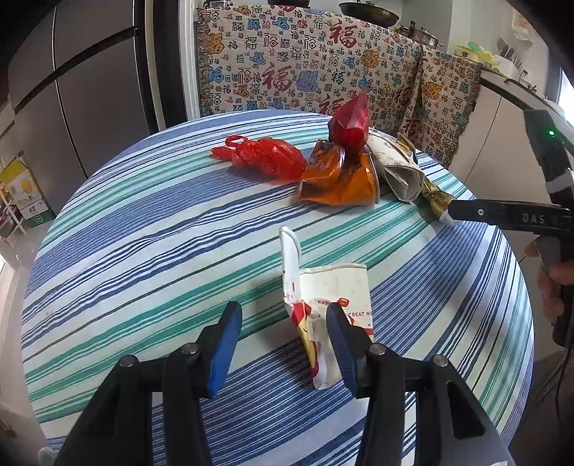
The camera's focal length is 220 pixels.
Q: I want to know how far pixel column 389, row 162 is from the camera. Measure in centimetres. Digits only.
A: 18.6
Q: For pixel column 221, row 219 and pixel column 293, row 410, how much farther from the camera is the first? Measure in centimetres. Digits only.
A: 9.0
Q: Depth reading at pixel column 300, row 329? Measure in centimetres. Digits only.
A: 11.3
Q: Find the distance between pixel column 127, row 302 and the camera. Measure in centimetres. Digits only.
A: 12.9
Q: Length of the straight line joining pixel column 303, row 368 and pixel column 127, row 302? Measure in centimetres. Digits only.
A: 13.1
